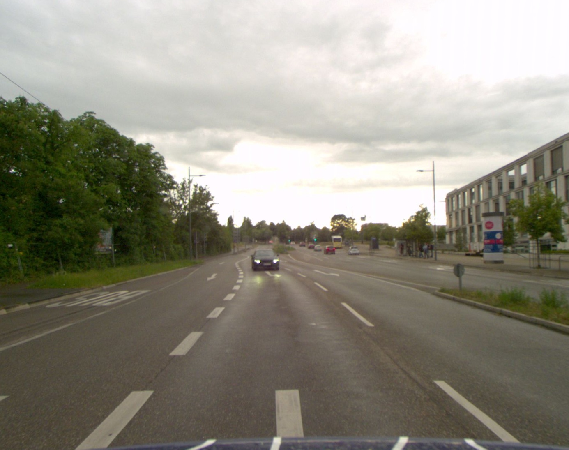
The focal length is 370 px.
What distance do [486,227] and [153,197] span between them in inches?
1205

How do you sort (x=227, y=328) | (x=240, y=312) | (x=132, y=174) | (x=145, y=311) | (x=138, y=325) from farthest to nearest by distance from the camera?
(x=132, y=174)
(x=145, y=311)
(x=240, y=312)
(x=138, y=325)
(x=227, y=328)

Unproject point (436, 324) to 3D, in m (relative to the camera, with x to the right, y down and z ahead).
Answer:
(3.14, 2.07, 7.69)

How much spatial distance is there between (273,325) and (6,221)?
1839 centimetres

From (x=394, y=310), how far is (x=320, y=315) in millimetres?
1934

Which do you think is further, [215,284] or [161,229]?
[161,229]

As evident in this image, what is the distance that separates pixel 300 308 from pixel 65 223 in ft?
59.0

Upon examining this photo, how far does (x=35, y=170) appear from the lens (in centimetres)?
2315

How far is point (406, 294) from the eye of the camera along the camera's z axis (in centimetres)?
1235

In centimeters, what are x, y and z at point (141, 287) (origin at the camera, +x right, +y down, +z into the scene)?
(-672, 295, 1722)

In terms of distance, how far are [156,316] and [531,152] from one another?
62.2 meters

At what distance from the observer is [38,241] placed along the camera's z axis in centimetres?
2293

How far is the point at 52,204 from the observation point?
75.9 ft

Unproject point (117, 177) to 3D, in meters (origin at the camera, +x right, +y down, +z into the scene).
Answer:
(-15.20, -4.21, 33.99)

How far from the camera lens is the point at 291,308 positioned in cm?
969

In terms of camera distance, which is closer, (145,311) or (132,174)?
(145,311)

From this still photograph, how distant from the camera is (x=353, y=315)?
8.53 meters

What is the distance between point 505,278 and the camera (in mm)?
19596

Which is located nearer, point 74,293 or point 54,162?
point 74,293

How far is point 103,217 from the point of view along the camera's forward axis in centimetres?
2960

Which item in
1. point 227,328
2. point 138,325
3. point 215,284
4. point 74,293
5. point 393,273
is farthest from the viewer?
point 393,273

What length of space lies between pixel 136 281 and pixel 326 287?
441 inches

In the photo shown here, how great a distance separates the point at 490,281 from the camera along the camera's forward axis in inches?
706
